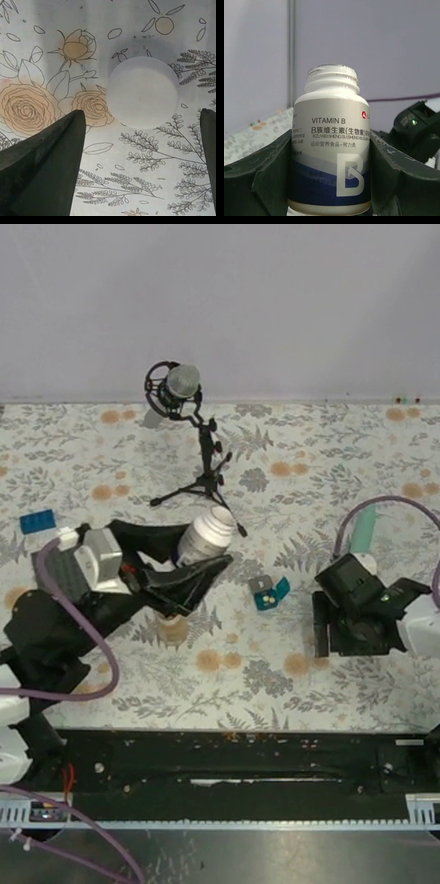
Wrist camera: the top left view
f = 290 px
**Question:** Estimate the white cap at (143,93)'s real width, not how big it looks in the image. Report lengths in centimetres.
**Answer:** About 3.7 cm

